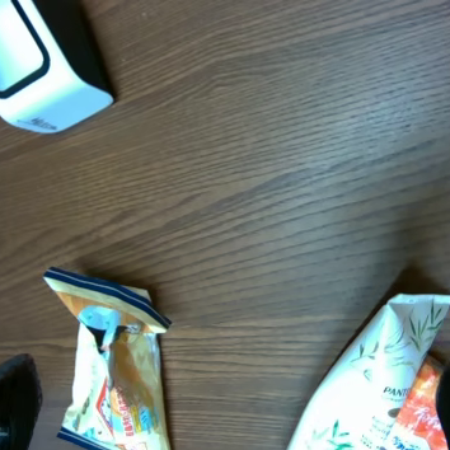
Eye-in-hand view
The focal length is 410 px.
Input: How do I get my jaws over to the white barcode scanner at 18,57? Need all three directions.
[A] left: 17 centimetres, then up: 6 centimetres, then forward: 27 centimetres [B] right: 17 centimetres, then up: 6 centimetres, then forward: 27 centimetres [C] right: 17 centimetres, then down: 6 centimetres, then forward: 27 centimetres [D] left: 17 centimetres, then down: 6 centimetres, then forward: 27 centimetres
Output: A
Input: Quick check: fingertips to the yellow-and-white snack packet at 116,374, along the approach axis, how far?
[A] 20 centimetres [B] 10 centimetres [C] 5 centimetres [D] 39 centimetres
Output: A
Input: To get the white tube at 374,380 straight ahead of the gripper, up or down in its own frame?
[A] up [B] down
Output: B
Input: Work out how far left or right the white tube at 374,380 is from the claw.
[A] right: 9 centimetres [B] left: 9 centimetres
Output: A
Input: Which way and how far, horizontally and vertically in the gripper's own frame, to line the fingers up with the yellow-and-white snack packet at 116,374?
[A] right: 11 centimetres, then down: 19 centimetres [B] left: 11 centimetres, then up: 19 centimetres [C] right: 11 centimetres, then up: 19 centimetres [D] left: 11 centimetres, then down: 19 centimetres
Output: D
